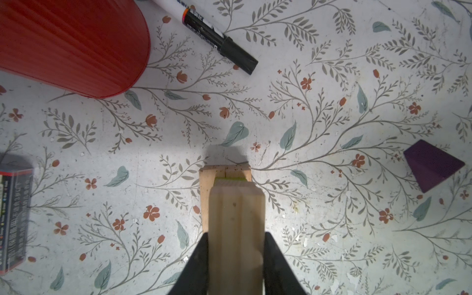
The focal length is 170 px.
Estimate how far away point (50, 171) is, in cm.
17.1
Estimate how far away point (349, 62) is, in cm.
19.0
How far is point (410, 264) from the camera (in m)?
0.213
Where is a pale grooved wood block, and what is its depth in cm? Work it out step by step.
Pixel: (236, 208)
Endpoints: (208, 237), (263, 238)
Span in the image = sqrt((263 - 208)^2 + (238 - 237)^2) = 55 px
Physical span: about 2.8 cm
Distance from the camera = focal length * physical span / span in the image = 170 * 2.8 / 55 = 8.7 cm
